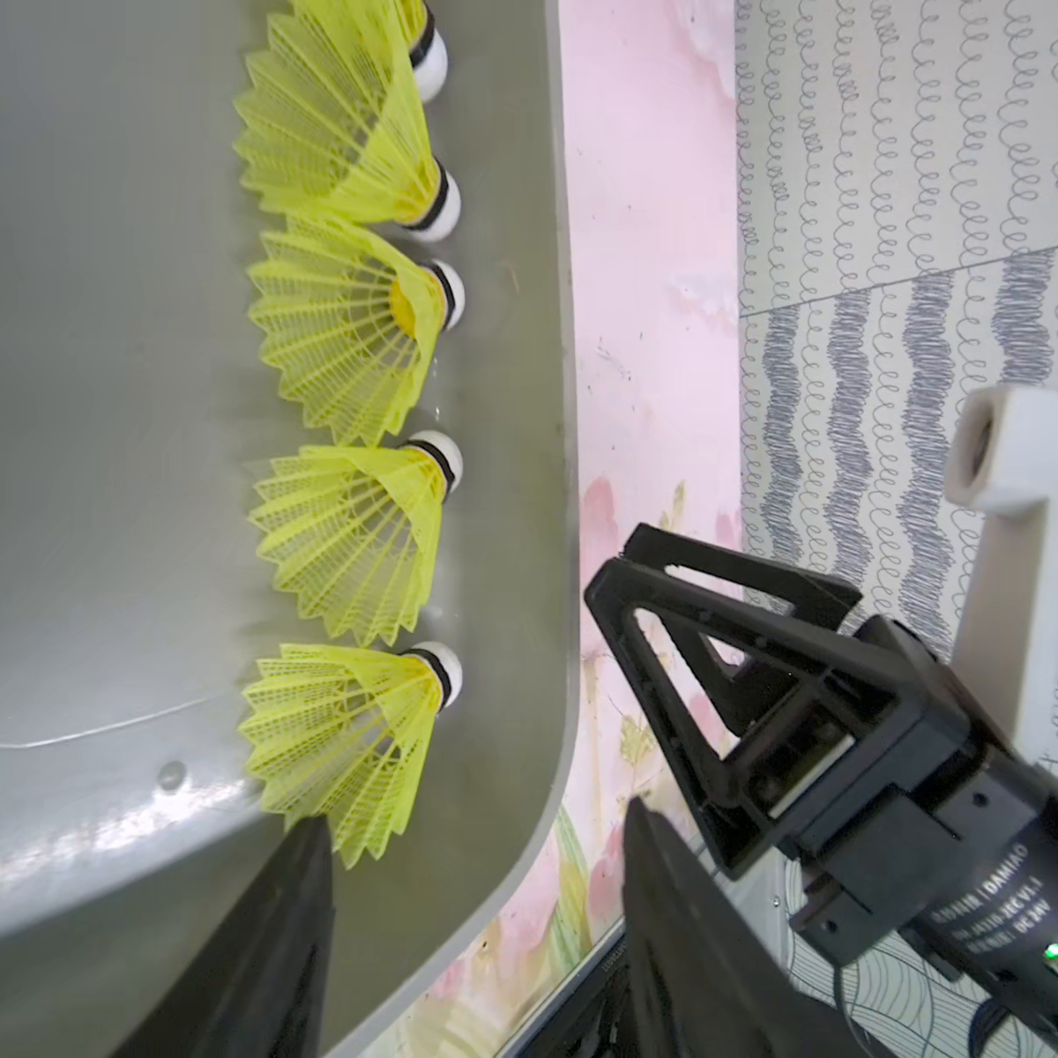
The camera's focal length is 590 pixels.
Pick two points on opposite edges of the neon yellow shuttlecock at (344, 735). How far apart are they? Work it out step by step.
Actual size: about 6.1 cm
Opposite edges: (247, 698), (422, 766)
Apparent size = sqrt((422 - 247)^2 + (766 - 698)^2) = 188 px
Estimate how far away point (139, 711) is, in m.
0.172
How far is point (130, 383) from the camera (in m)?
0.169
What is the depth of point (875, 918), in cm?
14.1
